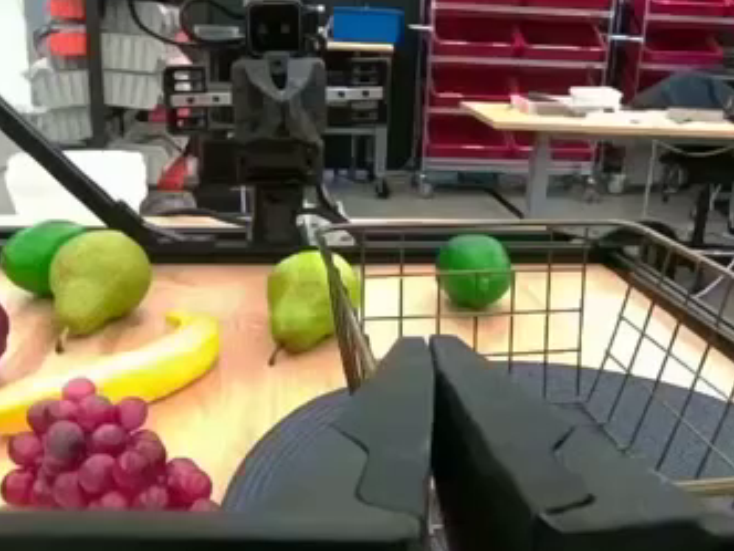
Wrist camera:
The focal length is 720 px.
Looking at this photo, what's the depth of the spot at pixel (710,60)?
466cm
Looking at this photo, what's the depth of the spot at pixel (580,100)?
286cm
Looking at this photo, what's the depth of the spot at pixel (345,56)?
424cm
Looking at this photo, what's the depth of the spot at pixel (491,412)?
8cm
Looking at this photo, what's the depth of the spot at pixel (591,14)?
435cm
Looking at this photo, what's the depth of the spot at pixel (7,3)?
511cm
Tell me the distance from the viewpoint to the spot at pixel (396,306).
66cm
